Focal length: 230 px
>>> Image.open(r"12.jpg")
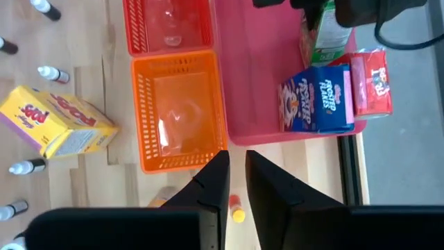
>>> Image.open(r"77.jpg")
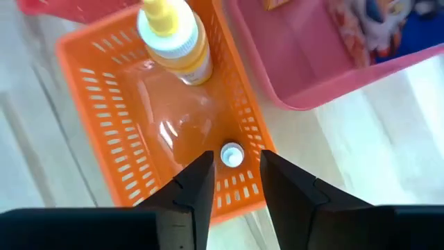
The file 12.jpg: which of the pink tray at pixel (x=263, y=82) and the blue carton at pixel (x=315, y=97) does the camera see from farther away The pink tray
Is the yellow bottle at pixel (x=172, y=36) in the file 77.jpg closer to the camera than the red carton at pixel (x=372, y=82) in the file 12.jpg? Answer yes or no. Yes
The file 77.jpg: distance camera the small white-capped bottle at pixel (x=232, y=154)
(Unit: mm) Around 160 mm
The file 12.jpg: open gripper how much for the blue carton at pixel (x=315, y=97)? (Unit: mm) Around 69 mm
